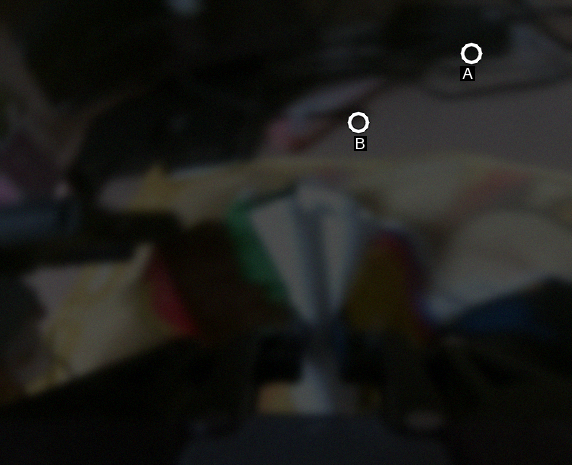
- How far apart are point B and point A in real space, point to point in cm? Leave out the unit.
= 12.8
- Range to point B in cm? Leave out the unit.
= 29.8
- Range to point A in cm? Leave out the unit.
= 27.1
